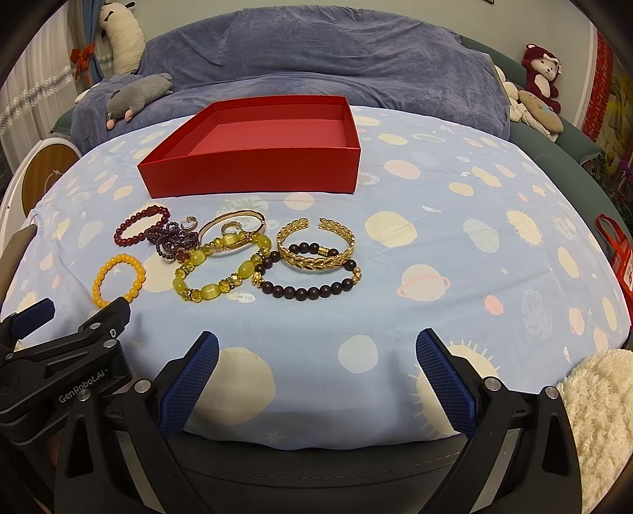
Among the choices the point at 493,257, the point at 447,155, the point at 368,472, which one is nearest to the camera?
the point at 368,472

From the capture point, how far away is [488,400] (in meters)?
0.06

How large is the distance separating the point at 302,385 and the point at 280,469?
0.05 meters

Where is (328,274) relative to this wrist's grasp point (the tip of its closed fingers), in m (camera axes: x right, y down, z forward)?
(0.007, -0.030, 0.046)

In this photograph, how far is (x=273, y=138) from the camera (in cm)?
32.6

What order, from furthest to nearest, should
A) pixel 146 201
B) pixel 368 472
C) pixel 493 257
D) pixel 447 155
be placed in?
pixel 447 155 → pixel 146 201 → pixel 493 257 → pixel 368 472

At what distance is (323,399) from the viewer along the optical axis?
0.401ft

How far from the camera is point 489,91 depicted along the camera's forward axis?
2.626 feet

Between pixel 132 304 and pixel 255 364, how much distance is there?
0.12 m

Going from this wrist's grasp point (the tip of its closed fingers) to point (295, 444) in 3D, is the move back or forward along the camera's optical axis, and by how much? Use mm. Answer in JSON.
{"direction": "back", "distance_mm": 23}

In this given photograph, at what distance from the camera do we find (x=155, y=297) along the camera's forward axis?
15.9 cm

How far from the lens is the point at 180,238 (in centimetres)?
18.9

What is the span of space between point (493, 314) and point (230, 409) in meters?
0.19

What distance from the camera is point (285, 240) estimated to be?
196mm

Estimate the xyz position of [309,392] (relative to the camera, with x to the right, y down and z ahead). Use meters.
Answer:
(-0.004, 0.071, 0.125)

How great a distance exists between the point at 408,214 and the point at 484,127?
1.07 m

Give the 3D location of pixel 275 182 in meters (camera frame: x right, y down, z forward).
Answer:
(-0.041, -0.082, 0.228)

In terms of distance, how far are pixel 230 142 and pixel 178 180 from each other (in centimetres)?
14.1

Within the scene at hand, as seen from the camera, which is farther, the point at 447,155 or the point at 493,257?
the point at 447,155

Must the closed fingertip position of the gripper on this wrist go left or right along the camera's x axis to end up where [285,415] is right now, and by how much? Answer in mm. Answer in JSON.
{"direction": "left", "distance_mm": 19}

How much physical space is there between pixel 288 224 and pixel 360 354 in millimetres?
115

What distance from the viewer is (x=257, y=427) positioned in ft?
0.36

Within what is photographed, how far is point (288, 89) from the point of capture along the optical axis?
30.52 inches

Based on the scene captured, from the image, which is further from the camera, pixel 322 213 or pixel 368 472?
pixel 322 213

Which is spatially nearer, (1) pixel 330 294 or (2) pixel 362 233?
(1) pixel 330 294

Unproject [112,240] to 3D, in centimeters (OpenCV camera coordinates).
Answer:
(-22.4, -2.8, 19.7)

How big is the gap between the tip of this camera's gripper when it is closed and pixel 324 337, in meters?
0.02
